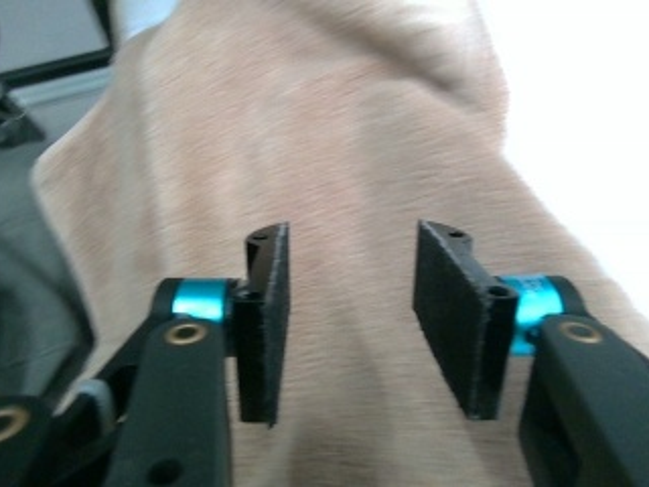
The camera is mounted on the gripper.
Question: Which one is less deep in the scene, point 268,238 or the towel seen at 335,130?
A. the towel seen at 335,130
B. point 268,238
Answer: B. point 268,238

